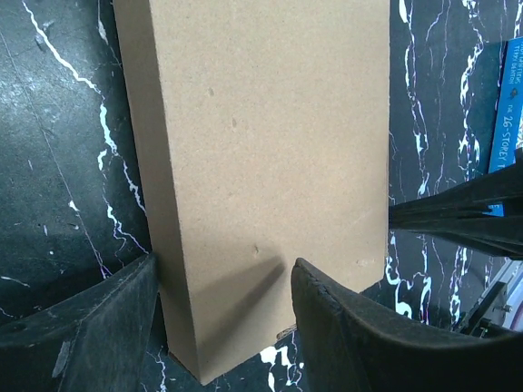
If we only count the gripper's forward direction, how far is the box @ column 278, row 155 from the fingertips? Tell me briefly.
Answer: Roughly 1.2 in ahead of the tips.
hand lined up w/ the box @ column 278, row 155 to within 1 in?
Answer: no
